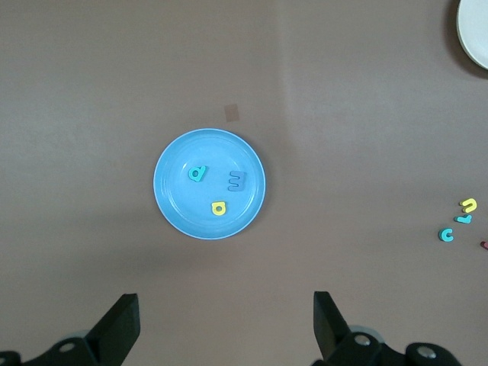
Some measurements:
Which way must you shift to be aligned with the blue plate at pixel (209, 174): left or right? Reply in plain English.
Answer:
Should be left.
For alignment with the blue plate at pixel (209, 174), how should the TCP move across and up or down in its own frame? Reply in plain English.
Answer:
Move 6cm left and 5cm up.
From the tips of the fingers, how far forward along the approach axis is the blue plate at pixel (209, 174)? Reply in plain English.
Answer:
Around 38cm forward.
